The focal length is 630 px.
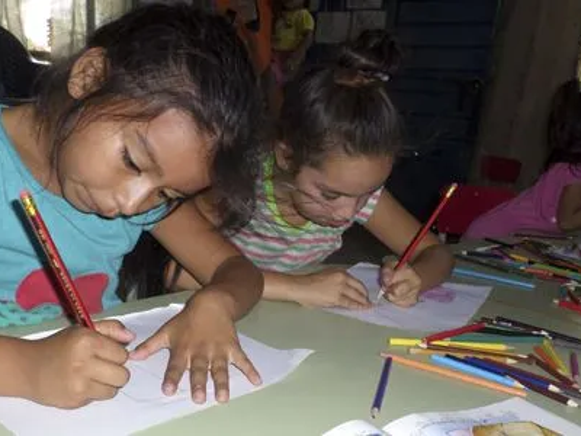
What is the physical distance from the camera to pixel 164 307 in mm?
813

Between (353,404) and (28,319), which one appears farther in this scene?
(28,319)

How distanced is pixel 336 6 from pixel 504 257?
3.32 metres

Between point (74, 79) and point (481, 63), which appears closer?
point (74, 79)

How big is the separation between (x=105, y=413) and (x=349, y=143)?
0.64m

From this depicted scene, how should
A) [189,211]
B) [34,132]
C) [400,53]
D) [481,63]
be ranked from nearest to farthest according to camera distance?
[34,132]
[189,211]
[400,53]
[481,63]

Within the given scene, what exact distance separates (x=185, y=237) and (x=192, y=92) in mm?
347

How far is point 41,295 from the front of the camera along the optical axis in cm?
87

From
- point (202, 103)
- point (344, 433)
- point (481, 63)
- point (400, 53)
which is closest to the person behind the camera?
point (344, 433)

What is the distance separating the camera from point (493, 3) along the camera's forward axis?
3654mm

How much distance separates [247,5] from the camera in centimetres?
356

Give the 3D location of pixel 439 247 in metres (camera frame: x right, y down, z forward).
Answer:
(0.29, 0.06, 1.24)

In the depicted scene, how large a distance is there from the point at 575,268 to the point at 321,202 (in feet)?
1.86

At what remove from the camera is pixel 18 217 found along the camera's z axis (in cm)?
81

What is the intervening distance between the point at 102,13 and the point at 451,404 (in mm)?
3128

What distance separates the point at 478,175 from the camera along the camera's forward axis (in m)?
4.02

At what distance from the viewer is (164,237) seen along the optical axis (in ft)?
3.22

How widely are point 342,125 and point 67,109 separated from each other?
0.47m

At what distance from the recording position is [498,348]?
30.7 inches

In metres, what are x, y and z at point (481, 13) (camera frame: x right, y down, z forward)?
(1.10, -1.17, 3.69)

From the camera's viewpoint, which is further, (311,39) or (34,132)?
(311,39)

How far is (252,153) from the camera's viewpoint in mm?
818

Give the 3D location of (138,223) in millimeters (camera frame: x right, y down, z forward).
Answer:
(-231, 8, 959)
